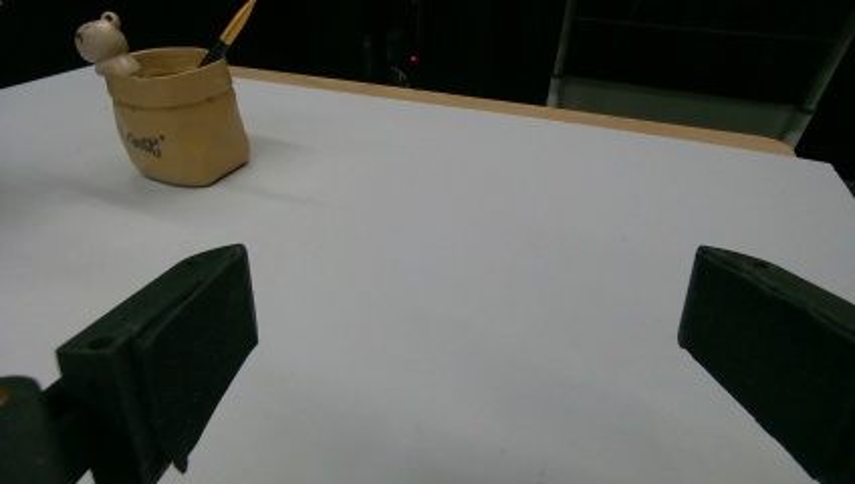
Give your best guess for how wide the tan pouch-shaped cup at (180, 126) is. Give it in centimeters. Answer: 8.0 cm or so.
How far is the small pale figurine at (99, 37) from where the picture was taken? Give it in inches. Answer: Around 10.3 in.
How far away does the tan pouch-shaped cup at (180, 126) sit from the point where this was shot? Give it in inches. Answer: I'd say 11.0 in.
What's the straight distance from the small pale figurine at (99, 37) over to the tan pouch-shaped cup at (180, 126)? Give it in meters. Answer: Roughly 0.065 m in a straight line.
